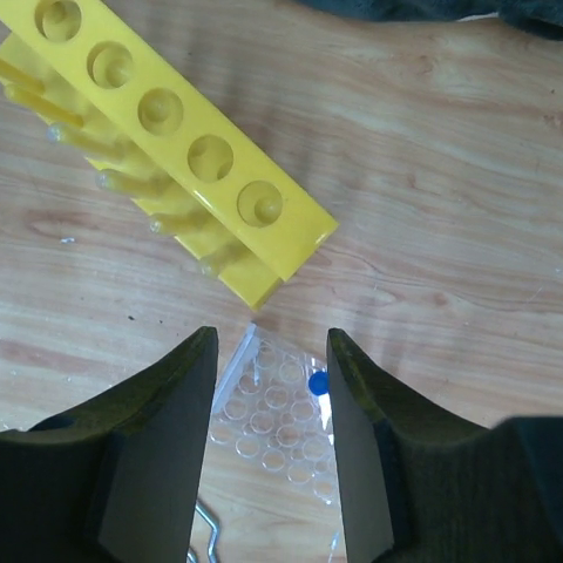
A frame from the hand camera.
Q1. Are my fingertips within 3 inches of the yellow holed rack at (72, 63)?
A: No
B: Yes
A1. A: No

